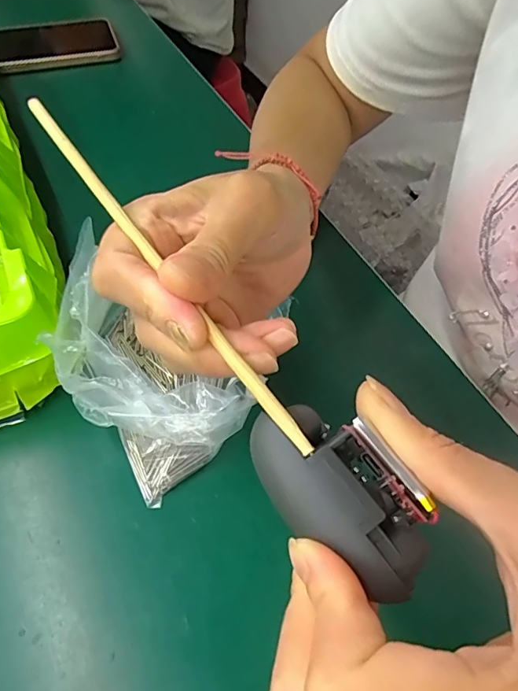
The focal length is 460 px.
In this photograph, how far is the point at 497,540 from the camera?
4.80 inches

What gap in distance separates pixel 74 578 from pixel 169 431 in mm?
78

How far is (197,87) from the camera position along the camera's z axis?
3.844 ft

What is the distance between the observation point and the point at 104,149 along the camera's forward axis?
1019 millimetres

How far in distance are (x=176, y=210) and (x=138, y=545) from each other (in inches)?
5.99

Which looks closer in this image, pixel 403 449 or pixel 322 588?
pixel 322 588

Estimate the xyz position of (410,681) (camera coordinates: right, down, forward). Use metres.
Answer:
(0.031, 0.069, 0.093)

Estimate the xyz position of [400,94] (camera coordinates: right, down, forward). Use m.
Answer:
(0.094, -0.168, 0.329)

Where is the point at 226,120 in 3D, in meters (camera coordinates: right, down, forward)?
(-0.097, -0.625, 1.320)

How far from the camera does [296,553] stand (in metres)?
0.131

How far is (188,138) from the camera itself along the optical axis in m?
1.240

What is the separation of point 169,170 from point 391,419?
4.095 ft

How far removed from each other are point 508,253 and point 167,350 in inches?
7.64

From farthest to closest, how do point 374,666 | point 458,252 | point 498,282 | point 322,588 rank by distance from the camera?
point 458,252
point 498,282
point 322,588
point 374,666

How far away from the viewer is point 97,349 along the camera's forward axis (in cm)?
21.4

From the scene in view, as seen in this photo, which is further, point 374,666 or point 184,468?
point 184,468

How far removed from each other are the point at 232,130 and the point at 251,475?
1330 mm

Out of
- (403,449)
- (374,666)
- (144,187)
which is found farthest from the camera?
(144,187)

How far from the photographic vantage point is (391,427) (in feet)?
0.475

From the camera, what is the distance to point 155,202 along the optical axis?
185mm

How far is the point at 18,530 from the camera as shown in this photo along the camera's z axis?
20.4cm

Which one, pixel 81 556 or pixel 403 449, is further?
pixel 81 556

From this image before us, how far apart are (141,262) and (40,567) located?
0.479 feet
